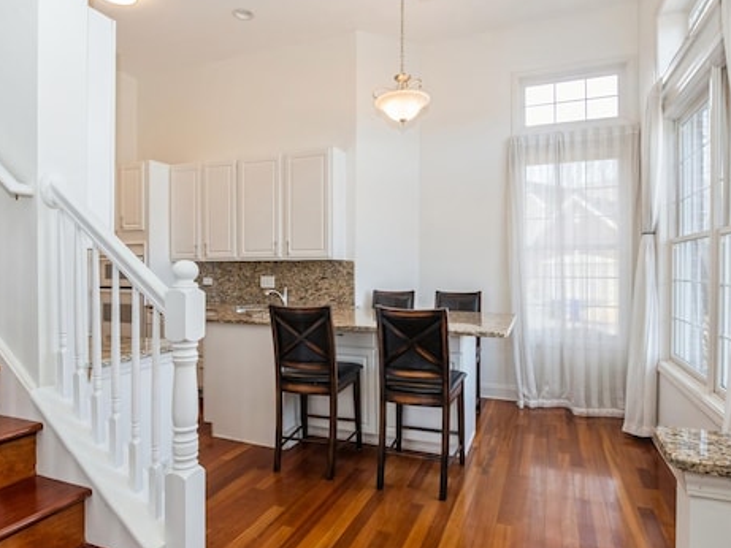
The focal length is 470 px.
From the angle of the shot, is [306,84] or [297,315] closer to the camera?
[297,315]

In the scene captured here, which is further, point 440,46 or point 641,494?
point 440,46

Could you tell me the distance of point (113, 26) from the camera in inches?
90.2

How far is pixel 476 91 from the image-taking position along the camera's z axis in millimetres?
4664

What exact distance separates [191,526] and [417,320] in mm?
1476

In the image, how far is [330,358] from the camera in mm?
2839

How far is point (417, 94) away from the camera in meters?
3.41

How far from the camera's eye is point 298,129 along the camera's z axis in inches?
184

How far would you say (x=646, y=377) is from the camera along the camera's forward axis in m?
3.61

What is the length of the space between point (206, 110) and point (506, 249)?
3.47 meters

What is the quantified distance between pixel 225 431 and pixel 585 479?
2.41m

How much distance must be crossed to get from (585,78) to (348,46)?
2216 millimetres

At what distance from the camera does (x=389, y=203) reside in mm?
4701

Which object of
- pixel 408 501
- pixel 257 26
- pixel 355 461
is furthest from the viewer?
pixel 257 26

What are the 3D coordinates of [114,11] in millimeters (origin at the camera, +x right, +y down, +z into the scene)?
(-2201, -2301, 4037)

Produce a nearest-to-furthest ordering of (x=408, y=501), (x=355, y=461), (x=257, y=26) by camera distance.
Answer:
(x=408, y=501)
(x=355, y=461)
(x=257, y=26)

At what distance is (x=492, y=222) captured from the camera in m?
4.62

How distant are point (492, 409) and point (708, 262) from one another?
6.85 feet

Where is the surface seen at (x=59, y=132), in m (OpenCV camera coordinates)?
(-1.21, -0.56, 1.82)

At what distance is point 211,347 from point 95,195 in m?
1.64

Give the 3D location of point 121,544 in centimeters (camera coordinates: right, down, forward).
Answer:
(-83, 91, 157)

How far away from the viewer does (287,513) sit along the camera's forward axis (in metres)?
2.41

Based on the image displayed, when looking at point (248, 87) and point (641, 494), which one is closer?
point (641, 494)
